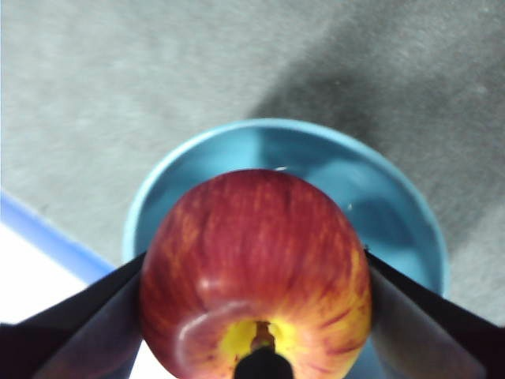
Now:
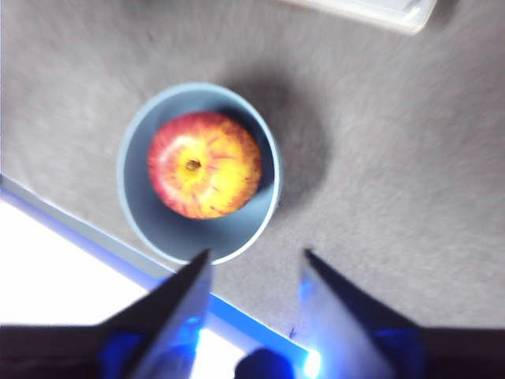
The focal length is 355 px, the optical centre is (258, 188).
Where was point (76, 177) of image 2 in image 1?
[27, 146]
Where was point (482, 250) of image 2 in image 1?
out of view
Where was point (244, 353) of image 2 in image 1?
out of view
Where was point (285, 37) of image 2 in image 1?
[469, 16]
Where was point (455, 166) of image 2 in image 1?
out of view
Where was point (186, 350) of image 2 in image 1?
on the gripper
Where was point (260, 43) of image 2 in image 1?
[418, 11]
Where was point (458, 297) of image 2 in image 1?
out of view
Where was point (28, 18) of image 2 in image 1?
out of view
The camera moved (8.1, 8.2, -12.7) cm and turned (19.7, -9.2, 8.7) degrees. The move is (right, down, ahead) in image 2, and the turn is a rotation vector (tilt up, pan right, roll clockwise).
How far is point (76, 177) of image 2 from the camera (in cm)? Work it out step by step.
In image 1: (27, 146)
Lens distortion: small
Without the rotation = (27, 146) rotated by (-19.7, 9.2, -8.7) degrees = (101, 298)
Disparity in y = 298 - 177 = 121 px
Pixels from centre = 298 - 188 = 110 px
Depth = (focal length * move down - pixels from centre * move ahead) / disparity = (355 * 8.2 - 110 * (-12.7)) / 121 = (2911 - (-1397)) / 121 = 4308 / 121 = 35.6 cm
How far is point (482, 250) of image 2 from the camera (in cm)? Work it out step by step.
In image 1: out of view, so can't triangulate
Estimated depth: about 23.0 cm
